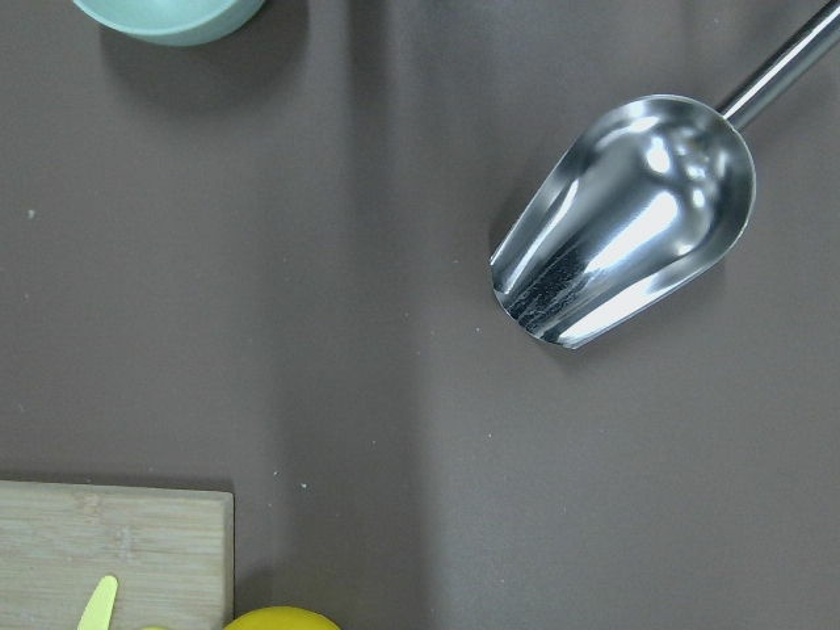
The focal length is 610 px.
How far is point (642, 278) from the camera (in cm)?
32.9
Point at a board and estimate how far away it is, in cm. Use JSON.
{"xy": [164, 541], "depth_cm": 36.6}
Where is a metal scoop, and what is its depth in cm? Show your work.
Pixel: (646, 202)
Endpoints: (638, 100), (728, 249)
Span in pixels = √((728 − 638)² + (249 − 100)²) = 174 px
Physical span ≈ 9.0 cm
Depth = focal length × physical span / span in pixels = 610 × 9.0 / 174 = 31.6 cm
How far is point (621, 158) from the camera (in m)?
0.33
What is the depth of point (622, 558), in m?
0.36
